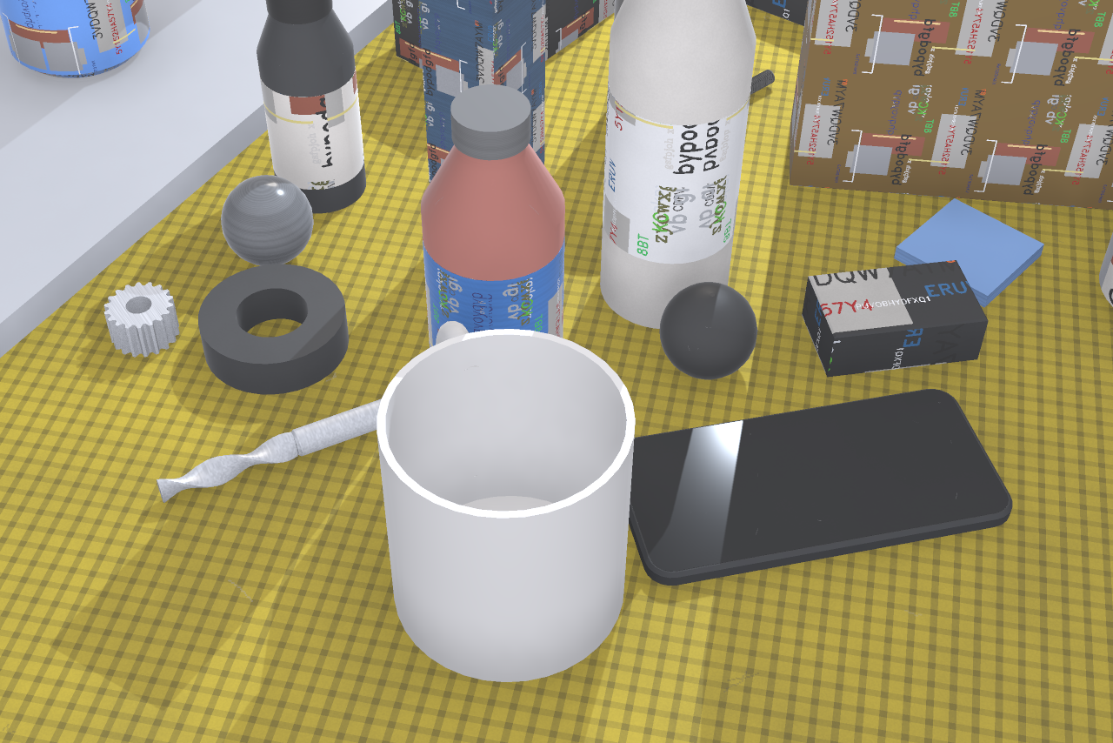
Input: Please identify which of pixel column 400, row 151 and the mug seen at column 503, row 456 is nearest the camera.
Output: mug seen at column 503, row 456
Input: Please identify which of pixel column 552, row 0 and the gear seen at column 142, row 319 is nearest the camera.
Output: gear seen at column 142, row 319
Input: Find the distance between the phone seen at column 809, row 486 and the mug seen at column 503, row 456. Use cm.
Output: 12.7
